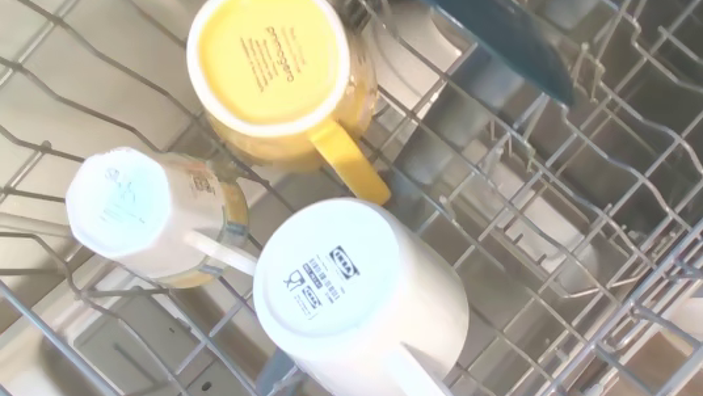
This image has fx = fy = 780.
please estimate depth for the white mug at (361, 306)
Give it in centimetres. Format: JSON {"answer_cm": 37.7}
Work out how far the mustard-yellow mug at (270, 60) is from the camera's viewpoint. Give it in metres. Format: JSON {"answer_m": 0.402}
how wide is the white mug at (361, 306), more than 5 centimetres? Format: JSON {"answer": true}
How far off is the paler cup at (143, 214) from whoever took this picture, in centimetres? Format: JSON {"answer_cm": 41.6}
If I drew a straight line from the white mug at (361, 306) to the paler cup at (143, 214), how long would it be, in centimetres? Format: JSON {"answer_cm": 13.2}
